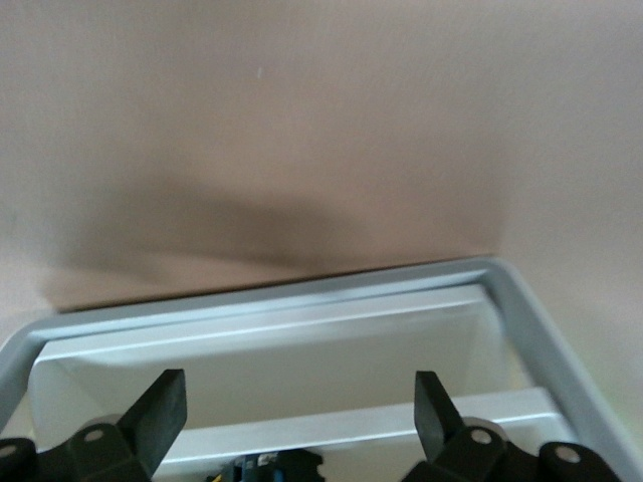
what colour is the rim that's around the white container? grey
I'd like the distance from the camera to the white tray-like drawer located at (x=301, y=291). ~219 millimeters
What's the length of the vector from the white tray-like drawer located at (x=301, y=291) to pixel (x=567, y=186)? ~147 millimeters
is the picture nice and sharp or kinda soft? kinda soft and grainy
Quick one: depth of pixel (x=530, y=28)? ~147 millimeters
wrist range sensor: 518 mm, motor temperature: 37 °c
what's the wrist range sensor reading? 518 mm
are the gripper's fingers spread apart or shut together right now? spread apart, so open
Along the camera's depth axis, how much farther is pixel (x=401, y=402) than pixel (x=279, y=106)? ~107 millimeters
